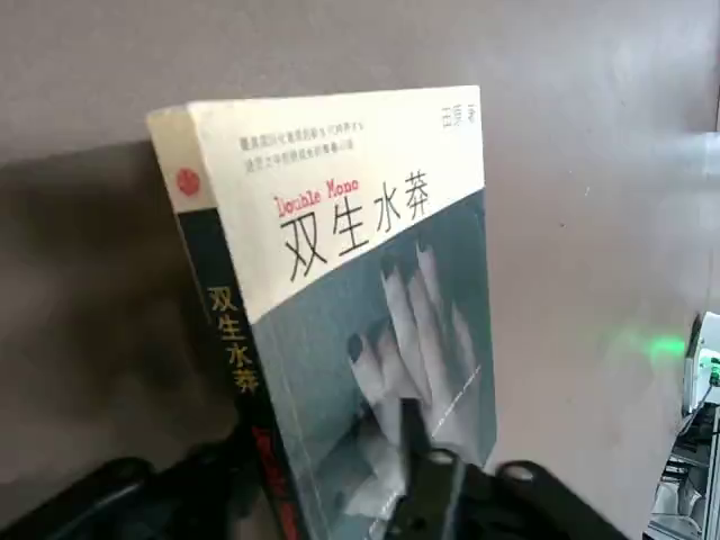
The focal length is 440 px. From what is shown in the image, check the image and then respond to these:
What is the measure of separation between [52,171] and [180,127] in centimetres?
4.5

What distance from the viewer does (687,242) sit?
0.761 metres

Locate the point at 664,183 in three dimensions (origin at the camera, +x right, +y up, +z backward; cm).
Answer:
(40.7, 12.5, -58.2)

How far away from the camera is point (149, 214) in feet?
0.412

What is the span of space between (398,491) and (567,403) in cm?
29.8

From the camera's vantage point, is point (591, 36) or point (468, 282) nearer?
point (468, 282)

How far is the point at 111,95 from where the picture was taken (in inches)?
4.53

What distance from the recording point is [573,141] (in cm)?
34.2

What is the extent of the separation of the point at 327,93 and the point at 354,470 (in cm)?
13.6

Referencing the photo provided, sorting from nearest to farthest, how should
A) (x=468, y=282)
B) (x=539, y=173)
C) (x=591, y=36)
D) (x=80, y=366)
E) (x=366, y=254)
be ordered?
1. (x=80, y=366)
2. (x=366, y=254)
3. (x=468, y=282)
4. (x=539, y=173)
5. (x=591, y=36)

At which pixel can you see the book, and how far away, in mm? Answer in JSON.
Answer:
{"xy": [360, 280], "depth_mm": 142}

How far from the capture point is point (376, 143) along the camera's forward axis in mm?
145

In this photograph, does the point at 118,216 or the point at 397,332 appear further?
the point at 397,332

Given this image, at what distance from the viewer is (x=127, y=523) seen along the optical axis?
0.313ft

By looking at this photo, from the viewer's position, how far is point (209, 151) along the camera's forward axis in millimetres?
91

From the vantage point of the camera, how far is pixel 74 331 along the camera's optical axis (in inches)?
4.55

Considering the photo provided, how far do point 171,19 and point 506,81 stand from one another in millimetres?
200

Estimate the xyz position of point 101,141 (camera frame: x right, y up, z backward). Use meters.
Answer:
(-0.069, 0.036, -0.115)
